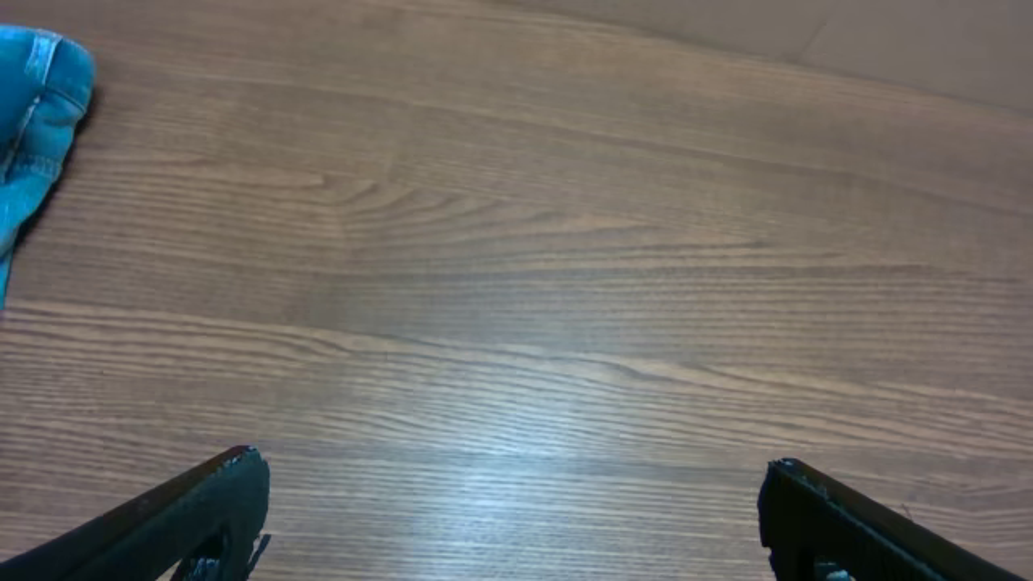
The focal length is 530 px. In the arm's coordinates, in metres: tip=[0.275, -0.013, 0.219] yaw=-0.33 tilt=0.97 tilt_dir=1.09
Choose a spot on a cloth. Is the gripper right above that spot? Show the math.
Cloth: at (44, 63)
Spot straight below the gripper: (426, 542)
Error right in the picture ≈ -0.264 m
Error up in the picture ≈ 0.265 m
Picture right, in the arm's axes = (cos(yaw), sin(yaw)) = (cos(-0.33), sin(-0.33)) = (0.946, -0.324)
Picture up, in the arm's axes = (-sin(yaw), cos(yaw)) = (0.324, 0.946)
Move = error right * picture right + error up * picture up = -0.264 * (0.946, -0.324) + 0.265 * (0.324, 0.946) = (-0.164, 0.336) m
Target = tip + move = (0.275, -0.013) + (-0.164, 0.336) = (0.111, 0.323) m
Length of the move = sqrt((-0.164)^2 + 0.336^2) = 0.374 m
Lined up (within 0.02 m)? 0.374 >= 0.02, so no
